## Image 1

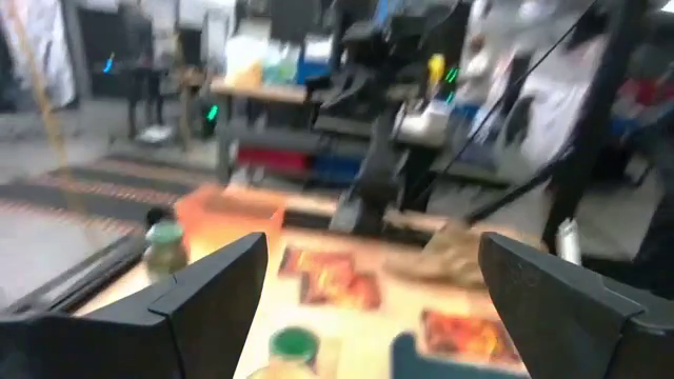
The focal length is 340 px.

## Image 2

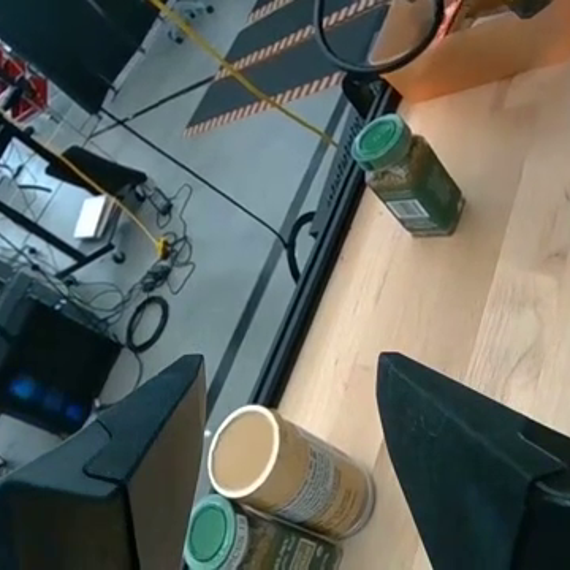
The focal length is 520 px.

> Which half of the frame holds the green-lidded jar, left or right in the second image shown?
Right
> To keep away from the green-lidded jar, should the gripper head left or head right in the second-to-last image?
Right
